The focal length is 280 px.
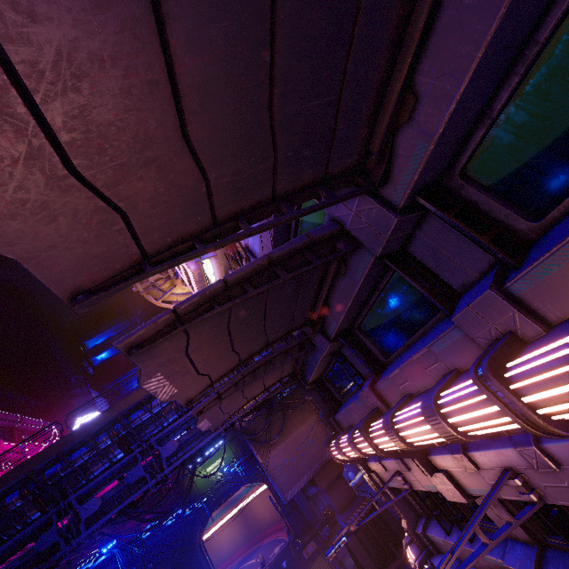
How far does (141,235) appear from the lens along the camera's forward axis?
2805 mm

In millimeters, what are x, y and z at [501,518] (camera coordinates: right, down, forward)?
(5110, 5507, 6688)

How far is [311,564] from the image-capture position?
3203 centimetres

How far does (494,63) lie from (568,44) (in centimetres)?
62

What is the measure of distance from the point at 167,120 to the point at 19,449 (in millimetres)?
52922

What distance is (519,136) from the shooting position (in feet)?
10.8

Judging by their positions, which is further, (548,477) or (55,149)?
(548,477)

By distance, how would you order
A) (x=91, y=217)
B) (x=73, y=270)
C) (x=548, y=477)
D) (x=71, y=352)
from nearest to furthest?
(x=91, y=217) < (x=73, y=270) < (x=548, y=477) < (x=71, y=352)

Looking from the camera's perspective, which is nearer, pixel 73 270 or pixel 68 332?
pixel 73 270

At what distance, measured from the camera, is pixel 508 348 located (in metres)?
3.49

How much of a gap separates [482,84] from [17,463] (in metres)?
55.6

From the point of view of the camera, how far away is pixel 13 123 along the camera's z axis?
5.50ft

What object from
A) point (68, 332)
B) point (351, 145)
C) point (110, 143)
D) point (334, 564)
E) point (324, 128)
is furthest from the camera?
point (68, 332)

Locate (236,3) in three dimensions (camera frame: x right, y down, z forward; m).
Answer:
(-0.34, -1.95, 1.97)

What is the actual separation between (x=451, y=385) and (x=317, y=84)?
4.72 metres

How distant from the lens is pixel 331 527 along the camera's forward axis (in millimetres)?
37438

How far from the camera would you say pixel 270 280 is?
208 inches

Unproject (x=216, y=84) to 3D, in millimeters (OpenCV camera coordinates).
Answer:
(-542, -1591, 2268)

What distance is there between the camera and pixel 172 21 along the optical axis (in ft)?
6.00

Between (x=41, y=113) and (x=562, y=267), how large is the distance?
183 inches

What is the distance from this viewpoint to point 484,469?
5664mm

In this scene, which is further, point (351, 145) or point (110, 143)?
point (351, 145)

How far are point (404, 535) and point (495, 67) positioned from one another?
29862 millimetres
